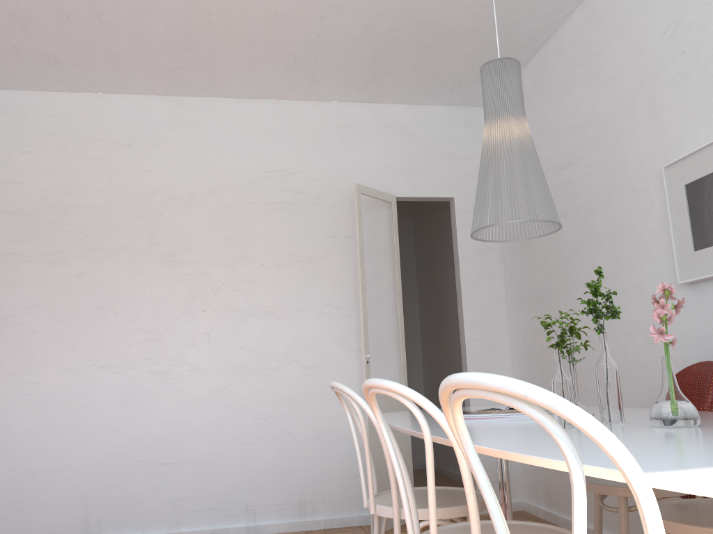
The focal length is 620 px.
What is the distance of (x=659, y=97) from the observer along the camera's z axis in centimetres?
279

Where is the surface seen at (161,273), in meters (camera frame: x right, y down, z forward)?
(-1.27, -0.03, 4.02)

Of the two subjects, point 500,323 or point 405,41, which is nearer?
point 405,41

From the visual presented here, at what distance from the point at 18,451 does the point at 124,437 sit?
606 mm

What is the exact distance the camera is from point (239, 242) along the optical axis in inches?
163

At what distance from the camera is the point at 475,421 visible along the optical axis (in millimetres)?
1922

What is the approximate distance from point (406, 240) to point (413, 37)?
10.5 ft

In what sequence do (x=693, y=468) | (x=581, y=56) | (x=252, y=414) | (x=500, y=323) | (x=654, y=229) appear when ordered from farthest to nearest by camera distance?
(x=500, y=323), (x=252, y=414), (x=581, y=56), (x=654, y=229), (x=693, y=468)

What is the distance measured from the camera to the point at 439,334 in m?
5.92

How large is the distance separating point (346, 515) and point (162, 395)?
1401 millimetres

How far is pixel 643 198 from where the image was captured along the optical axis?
2910 mm

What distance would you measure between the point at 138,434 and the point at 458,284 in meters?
2.36

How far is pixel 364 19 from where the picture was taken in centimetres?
345

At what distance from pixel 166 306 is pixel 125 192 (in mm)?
808

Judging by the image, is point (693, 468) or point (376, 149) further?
point (376, 149)

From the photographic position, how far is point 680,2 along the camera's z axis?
2.64 metres

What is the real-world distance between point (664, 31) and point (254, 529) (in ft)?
11.5

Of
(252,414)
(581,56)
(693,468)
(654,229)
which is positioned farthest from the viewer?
(252,414)

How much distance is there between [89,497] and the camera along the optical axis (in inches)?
146

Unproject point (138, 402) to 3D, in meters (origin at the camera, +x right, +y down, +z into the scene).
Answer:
(-1.36, 0.78, 3.86)

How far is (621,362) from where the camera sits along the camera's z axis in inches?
122

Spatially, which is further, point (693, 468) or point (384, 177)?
point (384, 177)

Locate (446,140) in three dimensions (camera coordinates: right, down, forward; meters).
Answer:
(0.67, -1.02, 4.56)
